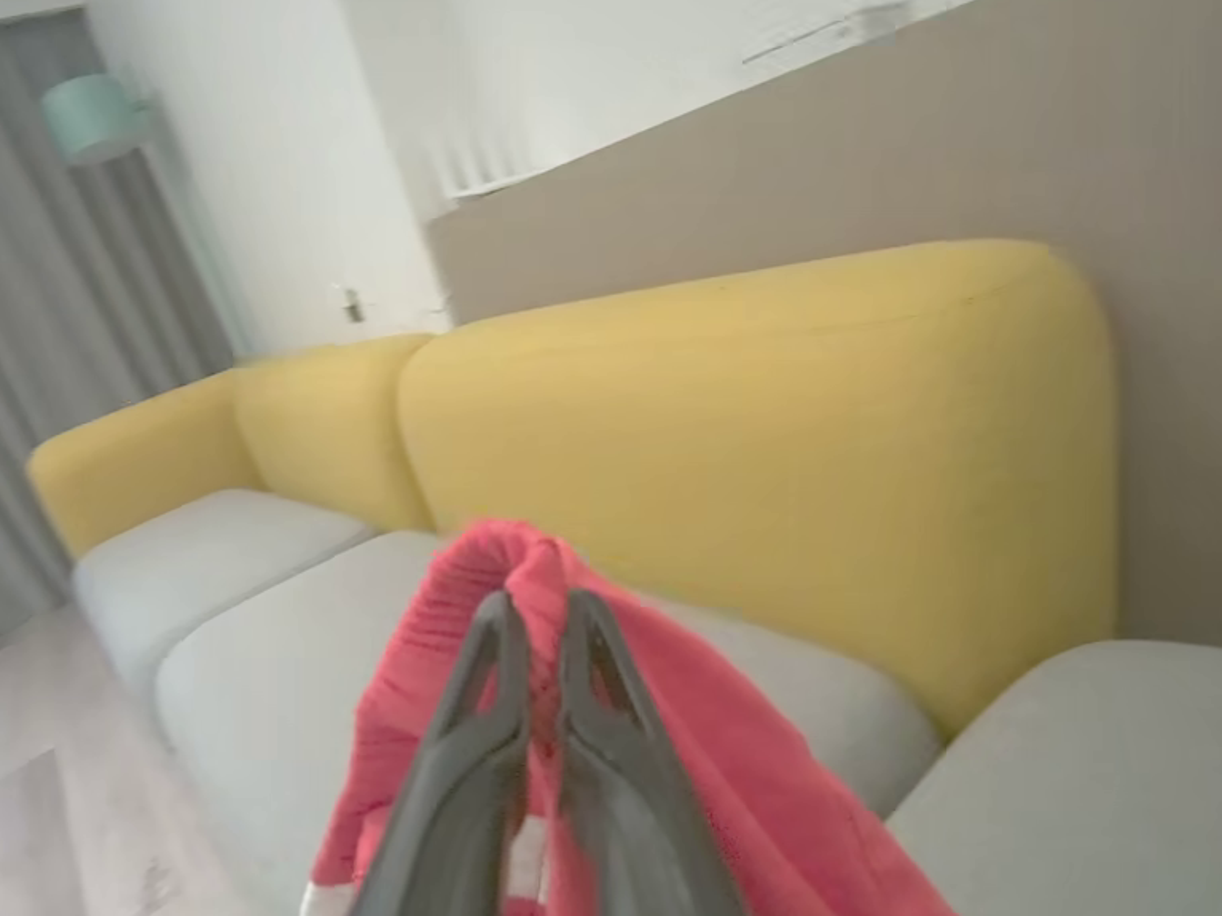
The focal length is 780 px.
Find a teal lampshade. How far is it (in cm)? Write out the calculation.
Position in the image: (94, 118)
Edge pixels: (51, 133), (142, 100)
Apparent size = √((142 − 51)² + (133 − 100)²) = 97 px
Real size ≈ 31.2 cm
Distance = focal length × real size ÷ apparent size = 780 × 31.2 ÷ 97 = 250.9 cm
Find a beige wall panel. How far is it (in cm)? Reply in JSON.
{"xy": [1190, 185], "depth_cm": 68.2}
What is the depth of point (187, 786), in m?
1.59
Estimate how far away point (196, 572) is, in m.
1.67
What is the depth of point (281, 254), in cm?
241.6
